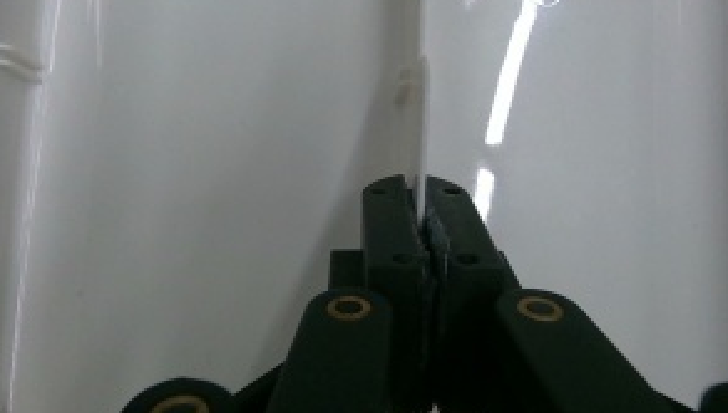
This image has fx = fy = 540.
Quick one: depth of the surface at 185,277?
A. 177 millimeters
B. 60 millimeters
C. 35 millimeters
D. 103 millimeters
A. 177 millimeters
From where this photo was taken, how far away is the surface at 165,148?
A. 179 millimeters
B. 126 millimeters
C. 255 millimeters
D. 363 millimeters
A. 179 millimeters
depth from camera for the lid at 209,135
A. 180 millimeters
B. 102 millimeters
A. 180 millimeters
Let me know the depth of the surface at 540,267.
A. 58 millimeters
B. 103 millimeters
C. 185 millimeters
C. 185 millimeters
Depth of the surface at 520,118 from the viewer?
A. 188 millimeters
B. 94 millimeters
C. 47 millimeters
A. 188 millimeters
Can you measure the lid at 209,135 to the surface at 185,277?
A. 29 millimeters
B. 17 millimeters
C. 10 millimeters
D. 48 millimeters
D. 48 millimeters
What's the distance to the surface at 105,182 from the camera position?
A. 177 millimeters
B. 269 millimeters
A. 177 millimeters
